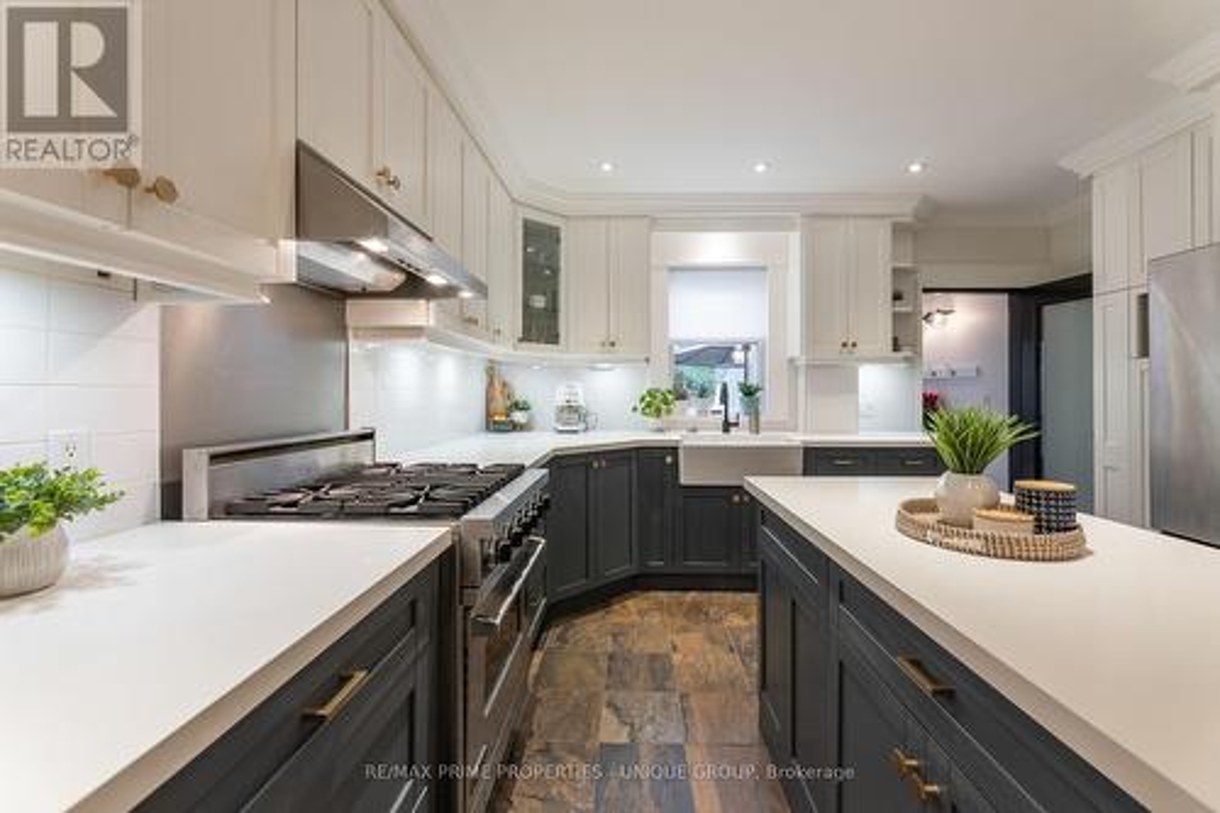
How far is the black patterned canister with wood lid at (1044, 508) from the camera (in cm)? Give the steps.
Endpoints: (1014, 506), (1077, 506)
True size ≈ 11.8 cm
Apparent size = 1077 - 1014 = 63 px
Focal length ≈ 610 px
Distance from the camera = focal length × true size / apparent size = 610 × 11.8 / 63 = 114.3 cm
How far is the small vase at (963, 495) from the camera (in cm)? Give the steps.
Endpoints: (935, 499), (999, 499)
True size ≈ 13.7 cm
Apparent size = 999 - 935 = 64 px
Distance from the camera = focal length × true size / apparent size = 610 × 13.7 / 64 = 130.6 cm
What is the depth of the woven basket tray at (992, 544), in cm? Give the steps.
Endpoints: (895, 516), (1089, 551)
True size ≈ 35.8 cm
Apparent size = √((1089 - 895)² + (551 - 516)²) = 197 px
Distance from the camera = focal length × true size / apparent size = 610 × 35.8 / 197 = 110.9 cm
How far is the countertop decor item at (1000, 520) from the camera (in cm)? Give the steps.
Endpoints: (973, 521), (1034, 521)
True size ≈ 11.5 cm
Apparent size = 1034 - 973 = 61 px
Distance from the camera = focal length × true size / apparent size = 610 × 11.5 / 61 = 115.0 cm
